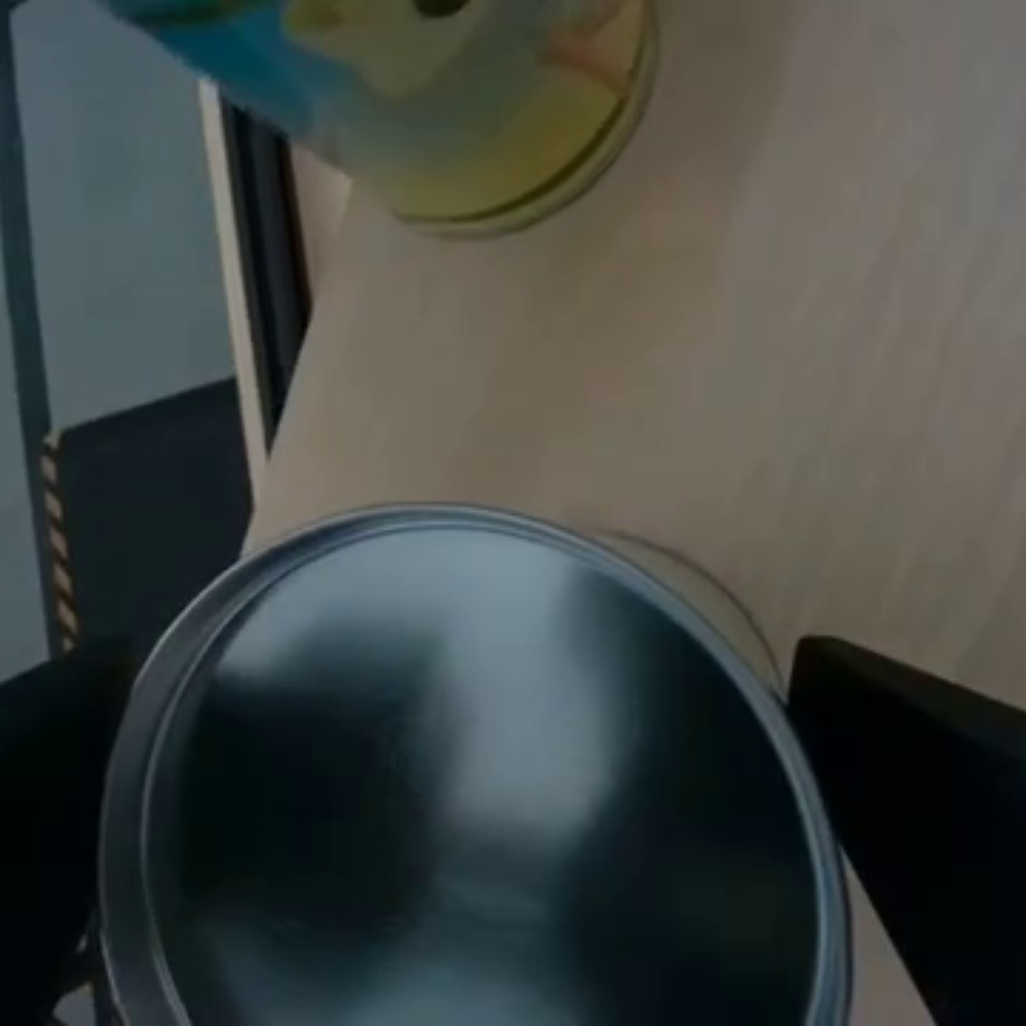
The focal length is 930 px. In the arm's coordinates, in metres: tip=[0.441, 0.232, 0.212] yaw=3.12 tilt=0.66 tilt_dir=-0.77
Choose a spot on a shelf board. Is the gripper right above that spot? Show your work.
Shelf board: at (976, 343)
Where the gripper would land: (649, 652)
Offset right in the image ≈ 0.053 m
Offset up in the image ≈ 0.049 m
Image right, in the arm's axes = (cos(yaw), sin(yaw)) = (cos(3.12), sin(3.12)) = (-1.000, 0.022)
Image up, in the arm's axes = (-sin(yaw), cos(yaw)) = (-0.022, -1.000)
Move = offset right × image right + offset up × image up = 0.053 × (-1.000, 0.022) + 0.049 × (-0.022, -1.000) = (-0.054, -0.048) m
Target = tip + move = (0.441, 0.232) + (-0.054, -0.048) = (0.387, 0.184) m
Length of the move = √((-0.054)² + (-0.048)²) = 0.072 m
Lined up (within 0.02 m)? 0.072 ≥ 0.02, so no
